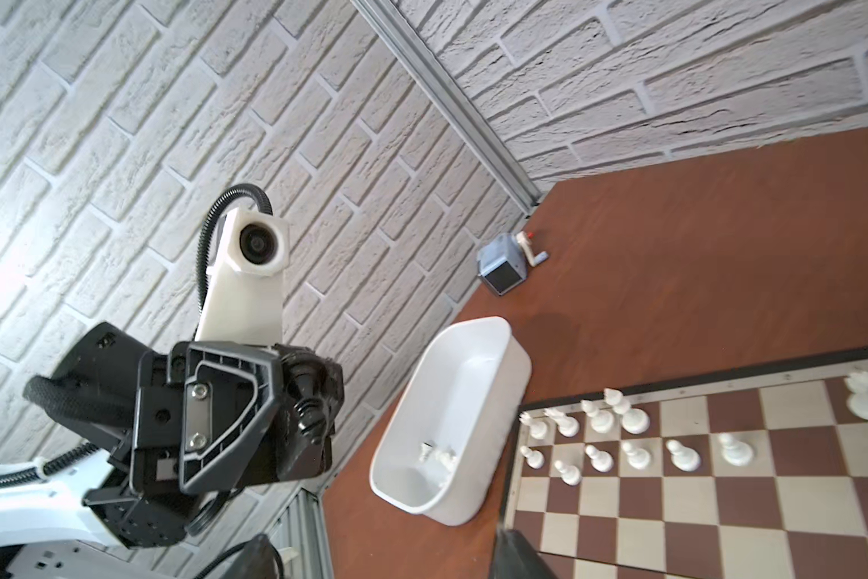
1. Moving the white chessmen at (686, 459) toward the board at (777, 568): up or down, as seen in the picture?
down
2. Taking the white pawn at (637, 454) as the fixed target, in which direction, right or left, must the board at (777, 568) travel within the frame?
left
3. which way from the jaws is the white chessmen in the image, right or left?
right
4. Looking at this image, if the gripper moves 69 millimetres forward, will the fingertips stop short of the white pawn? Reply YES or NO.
YES
